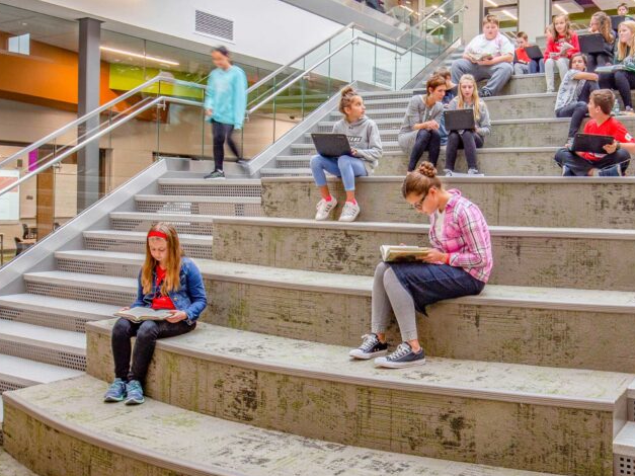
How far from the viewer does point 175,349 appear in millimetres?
4224

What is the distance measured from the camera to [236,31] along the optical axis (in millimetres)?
10483

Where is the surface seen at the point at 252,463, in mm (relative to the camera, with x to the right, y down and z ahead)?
(-248, 968, 3341)

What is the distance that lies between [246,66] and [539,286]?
8012mm

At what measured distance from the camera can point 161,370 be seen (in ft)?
14.2

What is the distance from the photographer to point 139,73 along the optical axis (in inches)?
419

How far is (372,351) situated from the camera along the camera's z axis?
3820mm

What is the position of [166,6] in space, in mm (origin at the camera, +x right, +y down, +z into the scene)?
(-1891, -3022, 9466)

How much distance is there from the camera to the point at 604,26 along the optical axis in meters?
7.55

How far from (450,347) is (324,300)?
2.74ft

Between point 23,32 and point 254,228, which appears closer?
point 254,228

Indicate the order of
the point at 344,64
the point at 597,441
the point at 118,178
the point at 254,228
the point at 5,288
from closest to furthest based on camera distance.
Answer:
the point at 597,441, the point at 254,228, the point at 5,288, the point at 118,178, the point at 344,64

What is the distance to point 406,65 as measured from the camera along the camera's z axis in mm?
11225

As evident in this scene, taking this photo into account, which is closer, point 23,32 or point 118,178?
point 118,178

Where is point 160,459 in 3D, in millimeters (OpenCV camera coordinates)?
(-650, 956, 3452)

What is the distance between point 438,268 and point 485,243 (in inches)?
11.5

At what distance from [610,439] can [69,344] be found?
384 centimetres

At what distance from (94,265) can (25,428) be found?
2.39m

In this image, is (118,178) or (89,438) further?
(118,178)

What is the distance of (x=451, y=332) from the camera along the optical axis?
3.75 meters

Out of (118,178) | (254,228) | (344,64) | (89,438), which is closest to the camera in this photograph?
(89,438)

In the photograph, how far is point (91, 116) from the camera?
26.3 feet

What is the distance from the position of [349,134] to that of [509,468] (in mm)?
4043
